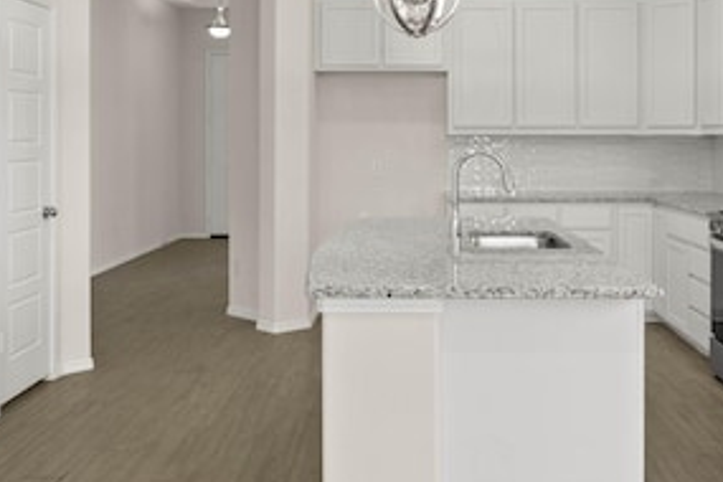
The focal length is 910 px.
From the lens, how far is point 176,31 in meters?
11.6

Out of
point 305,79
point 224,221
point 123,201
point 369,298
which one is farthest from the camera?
point 224,221

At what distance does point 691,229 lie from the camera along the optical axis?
5652 millimetres

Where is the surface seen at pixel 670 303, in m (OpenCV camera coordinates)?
(2.12, 0.42, 6.20)

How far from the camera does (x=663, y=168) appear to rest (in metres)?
6.98

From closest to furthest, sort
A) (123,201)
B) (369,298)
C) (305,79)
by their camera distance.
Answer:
(369,298)
(305,79)
(123,201)

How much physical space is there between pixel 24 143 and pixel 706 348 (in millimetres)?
4114

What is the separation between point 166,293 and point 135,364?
2.44 metres

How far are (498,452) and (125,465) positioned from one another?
1838 millimetres

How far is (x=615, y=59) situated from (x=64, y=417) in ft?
14.6

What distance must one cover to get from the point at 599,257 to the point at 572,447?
0.75 metres

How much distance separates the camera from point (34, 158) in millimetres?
5004

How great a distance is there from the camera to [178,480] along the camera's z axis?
12.6 ft

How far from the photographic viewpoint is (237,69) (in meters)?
6.60

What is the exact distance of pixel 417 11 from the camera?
375 centimetres

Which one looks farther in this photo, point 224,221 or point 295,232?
point 224,221

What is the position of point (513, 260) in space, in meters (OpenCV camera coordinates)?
(0.53, 0.06, 3.16)

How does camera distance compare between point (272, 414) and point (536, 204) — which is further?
point (536, 204)

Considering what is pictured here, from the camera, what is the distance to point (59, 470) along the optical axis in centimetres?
398

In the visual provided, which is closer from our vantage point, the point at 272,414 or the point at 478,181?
the point at 272,414

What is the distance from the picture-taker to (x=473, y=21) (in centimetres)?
664

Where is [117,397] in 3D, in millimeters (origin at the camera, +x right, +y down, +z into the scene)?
(-1277, 806, 5008)

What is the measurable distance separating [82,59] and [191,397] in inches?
81.0
